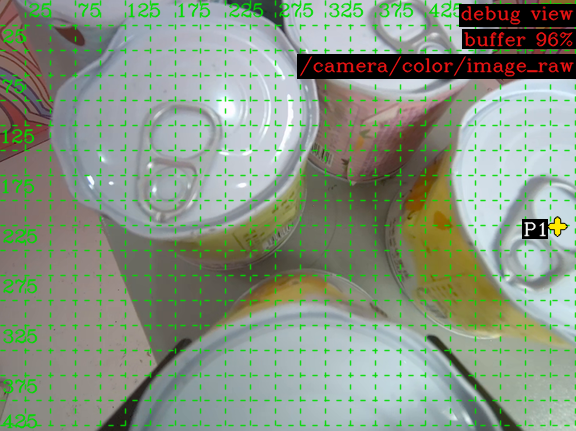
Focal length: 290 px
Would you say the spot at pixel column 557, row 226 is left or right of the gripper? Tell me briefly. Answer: I'd say right.
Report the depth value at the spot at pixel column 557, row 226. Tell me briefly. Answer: Around 7.7 centimetres.
